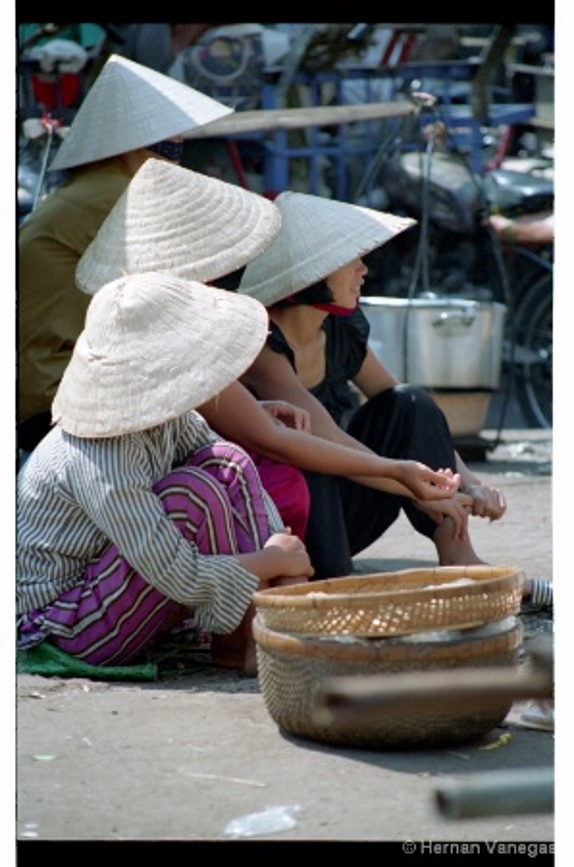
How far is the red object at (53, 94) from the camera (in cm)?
1743.8
